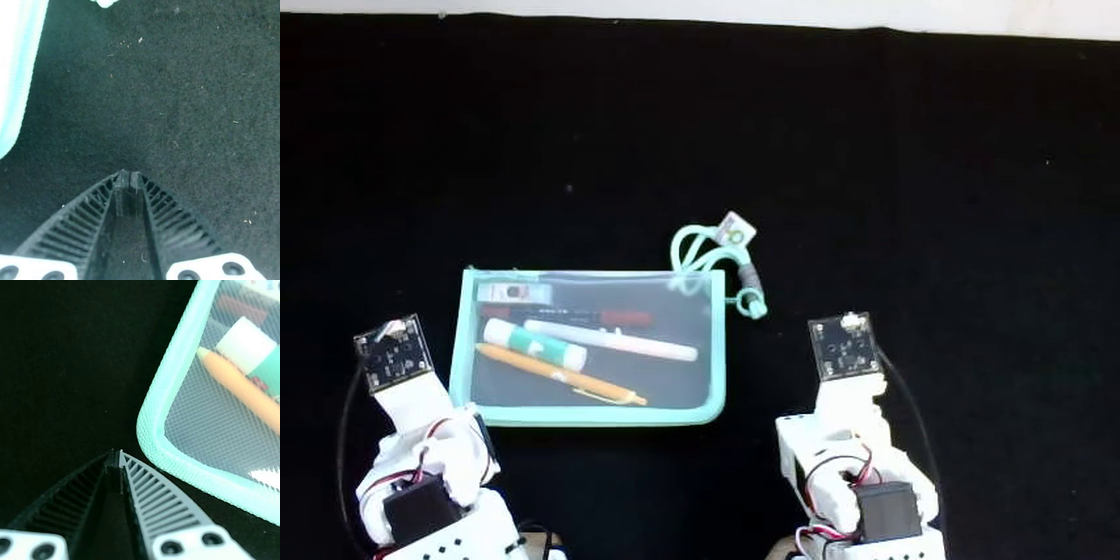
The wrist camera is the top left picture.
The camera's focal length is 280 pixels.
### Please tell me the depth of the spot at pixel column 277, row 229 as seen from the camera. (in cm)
14.8

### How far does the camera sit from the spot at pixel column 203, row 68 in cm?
15.5

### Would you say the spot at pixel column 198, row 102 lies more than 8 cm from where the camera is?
yes

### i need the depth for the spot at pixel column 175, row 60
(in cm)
15.6

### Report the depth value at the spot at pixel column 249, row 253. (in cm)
14.7

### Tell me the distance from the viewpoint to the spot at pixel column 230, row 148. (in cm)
15.2

